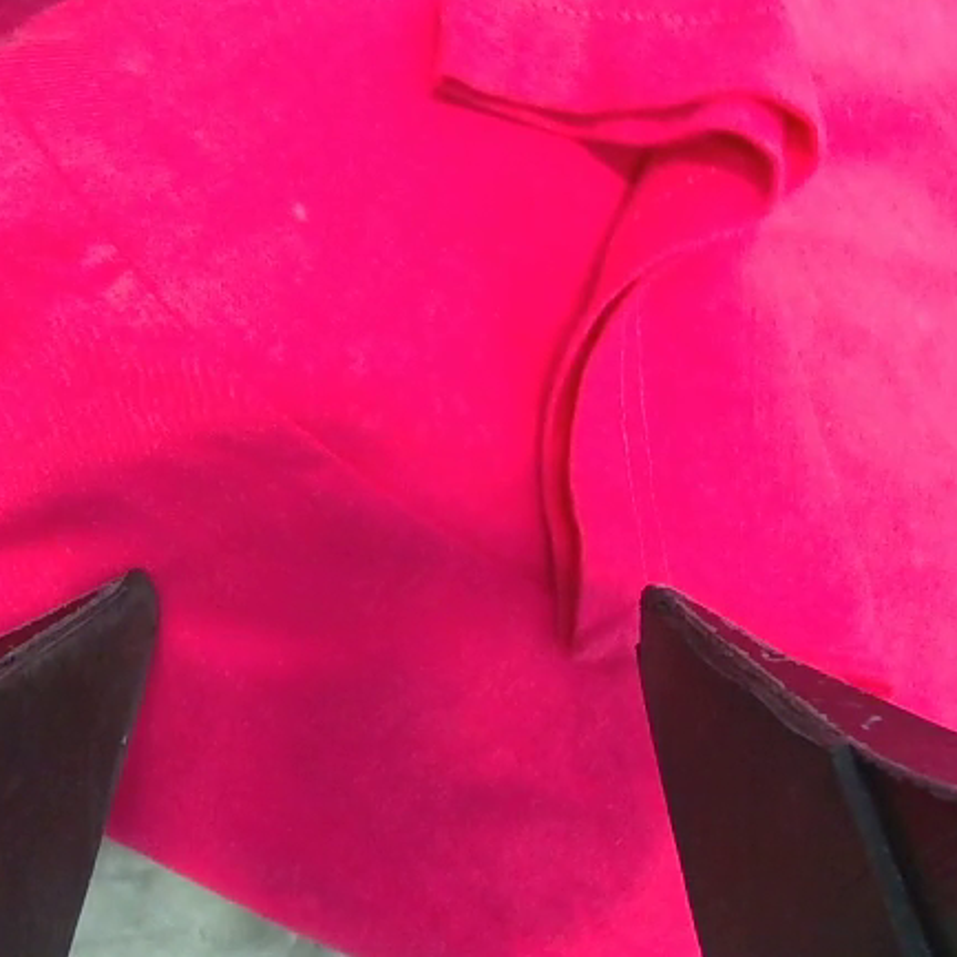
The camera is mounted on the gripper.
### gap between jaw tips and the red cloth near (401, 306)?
~54 millimeters

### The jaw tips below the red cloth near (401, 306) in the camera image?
yes

